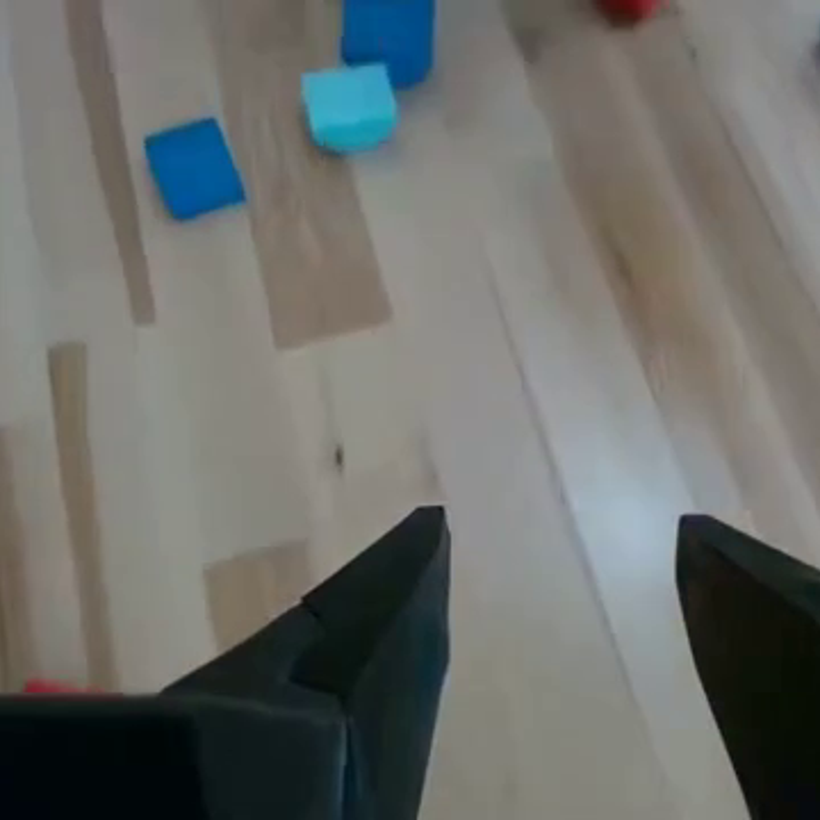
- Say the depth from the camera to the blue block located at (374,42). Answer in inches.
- Depth: 12.3 in.
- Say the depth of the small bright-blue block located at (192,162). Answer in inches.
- Depth: 11.6 in.
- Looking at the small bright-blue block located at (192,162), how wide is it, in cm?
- Maybe 3.0 cm.
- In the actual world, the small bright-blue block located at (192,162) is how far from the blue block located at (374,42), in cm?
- Just about 9.2 cm.
